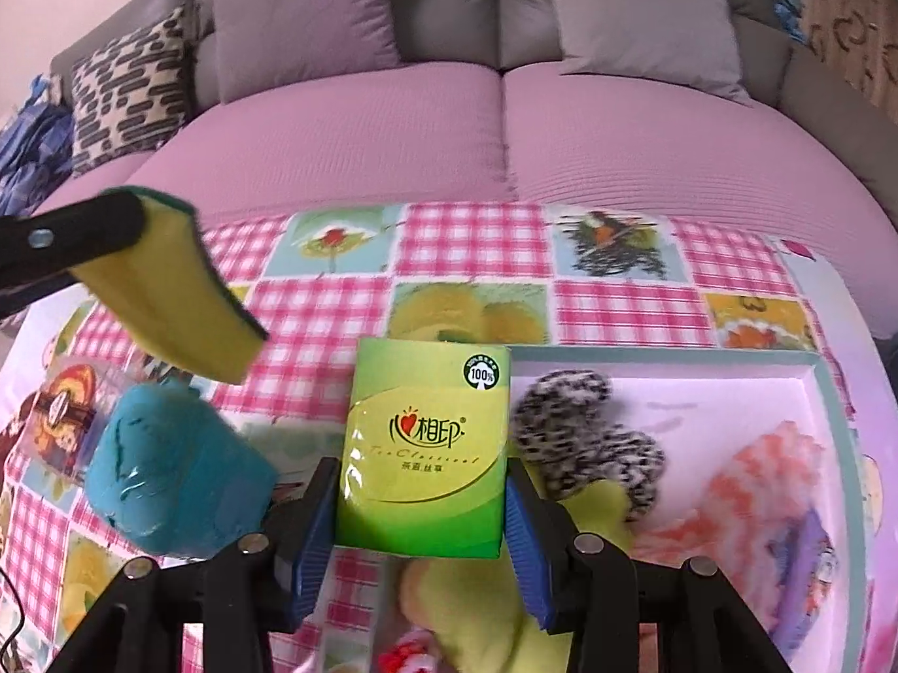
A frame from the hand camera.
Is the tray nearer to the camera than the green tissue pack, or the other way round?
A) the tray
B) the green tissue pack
B)

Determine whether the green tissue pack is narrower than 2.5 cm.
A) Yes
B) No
B)

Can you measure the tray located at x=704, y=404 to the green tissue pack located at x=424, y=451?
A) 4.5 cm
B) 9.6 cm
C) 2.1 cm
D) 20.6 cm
D)

